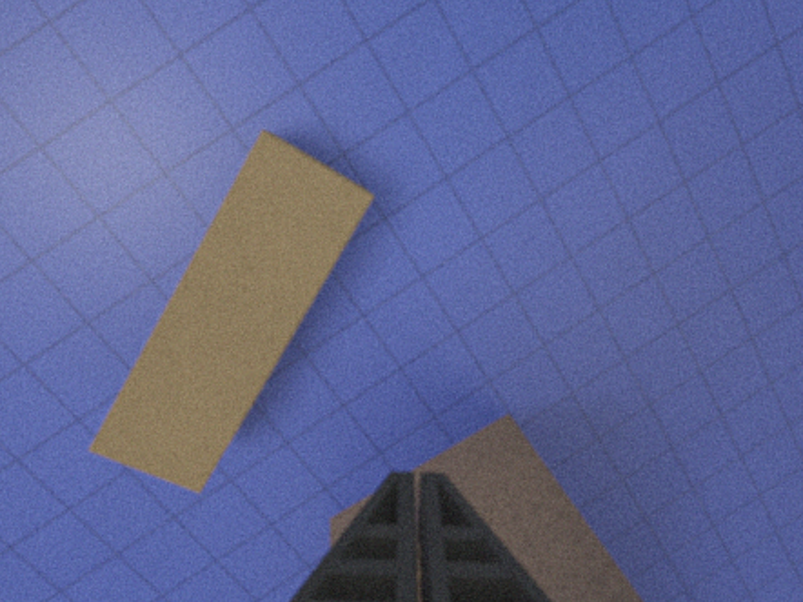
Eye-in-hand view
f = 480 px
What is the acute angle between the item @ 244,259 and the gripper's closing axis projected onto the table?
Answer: About 60°
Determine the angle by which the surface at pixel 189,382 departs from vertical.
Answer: About 90°
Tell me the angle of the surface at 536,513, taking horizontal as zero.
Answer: About 90°
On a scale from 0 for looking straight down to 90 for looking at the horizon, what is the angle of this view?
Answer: About 20°
